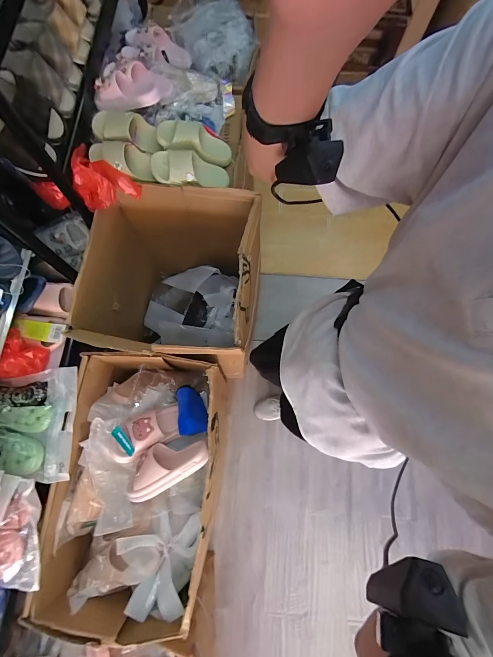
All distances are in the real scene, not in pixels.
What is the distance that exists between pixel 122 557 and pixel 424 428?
0.933 m

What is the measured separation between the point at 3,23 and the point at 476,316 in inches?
45.73

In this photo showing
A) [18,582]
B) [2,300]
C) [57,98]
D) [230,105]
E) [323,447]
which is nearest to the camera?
[323,447]

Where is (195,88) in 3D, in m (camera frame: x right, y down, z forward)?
(-0.179, -0.830, 1.006)

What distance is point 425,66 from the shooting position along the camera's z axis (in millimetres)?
248

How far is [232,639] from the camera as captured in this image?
4.343ft

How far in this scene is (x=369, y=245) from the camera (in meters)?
1.689

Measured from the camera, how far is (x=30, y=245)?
0.711 m

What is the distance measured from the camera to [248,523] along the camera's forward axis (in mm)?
1434

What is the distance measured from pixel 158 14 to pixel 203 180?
2.916 ft

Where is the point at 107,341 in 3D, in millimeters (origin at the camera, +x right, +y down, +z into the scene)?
(-371, 36, 772)

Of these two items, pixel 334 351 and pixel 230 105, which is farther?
pixel 230 105

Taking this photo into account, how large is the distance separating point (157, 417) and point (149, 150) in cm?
84.3

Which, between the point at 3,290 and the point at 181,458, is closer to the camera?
the point at 3,290

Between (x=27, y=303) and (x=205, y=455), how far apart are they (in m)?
0.645

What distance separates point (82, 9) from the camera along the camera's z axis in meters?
0.920

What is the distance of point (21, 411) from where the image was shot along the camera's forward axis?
2.658ft

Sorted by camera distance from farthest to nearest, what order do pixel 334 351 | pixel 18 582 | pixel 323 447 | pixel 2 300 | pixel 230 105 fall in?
pixel 230 105
pixel 18 582
pixel 2 300
pixel 323 447
pixel 334 351

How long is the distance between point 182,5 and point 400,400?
1660 mm

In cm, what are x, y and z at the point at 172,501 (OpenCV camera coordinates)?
(-23.1, 54.2, 91.0)

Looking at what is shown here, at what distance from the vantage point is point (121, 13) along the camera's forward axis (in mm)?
1182

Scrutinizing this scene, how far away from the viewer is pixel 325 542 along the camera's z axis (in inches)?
55.82
